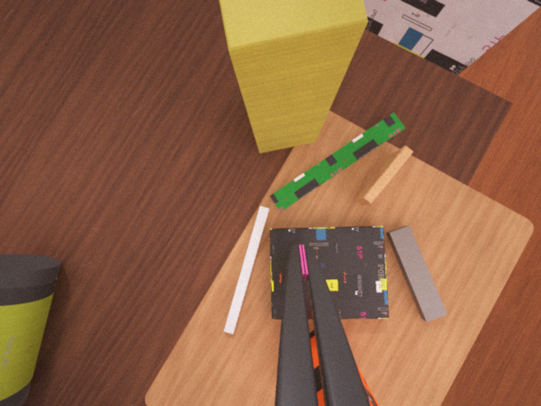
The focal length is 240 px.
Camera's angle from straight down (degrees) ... 5
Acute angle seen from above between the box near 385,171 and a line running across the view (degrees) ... 50
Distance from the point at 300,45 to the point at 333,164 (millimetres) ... 162
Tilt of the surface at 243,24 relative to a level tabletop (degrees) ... 0
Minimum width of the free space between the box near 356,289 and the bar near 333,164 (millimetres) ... 17
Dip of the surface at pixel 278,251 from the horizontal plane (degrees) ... 0
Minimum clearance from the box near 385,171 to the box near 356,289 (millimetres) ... 22
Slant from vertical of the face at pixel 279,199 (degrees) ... 90
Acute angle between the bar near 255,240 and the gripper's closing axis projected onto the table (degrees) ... 77
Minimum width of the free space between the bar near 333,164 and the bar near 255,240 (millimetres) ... 8
